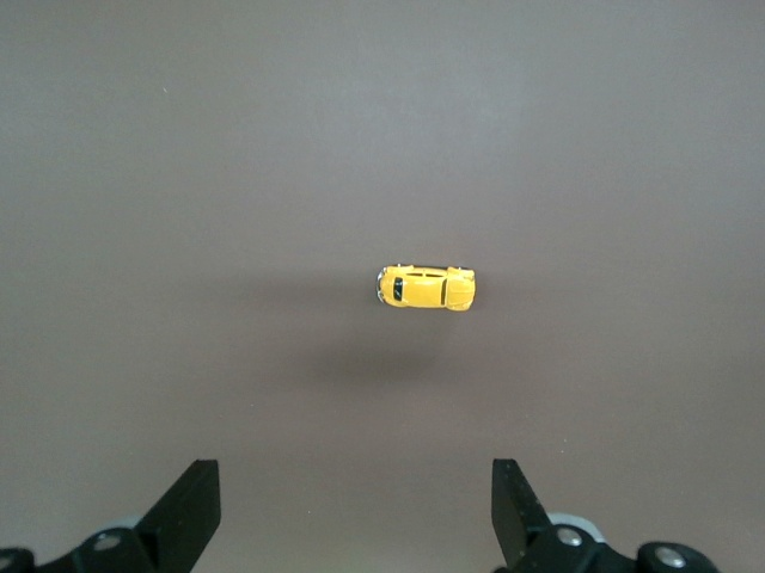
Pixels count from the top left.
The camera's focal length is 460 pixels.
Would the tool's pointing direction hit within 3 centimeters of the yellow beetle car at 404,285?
no
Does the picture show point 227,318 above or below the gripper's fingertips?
above
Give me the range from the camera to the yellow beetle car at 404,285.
approx. 50.3 centimeters
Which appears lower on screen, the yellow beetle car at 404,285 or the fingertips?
the fingertips
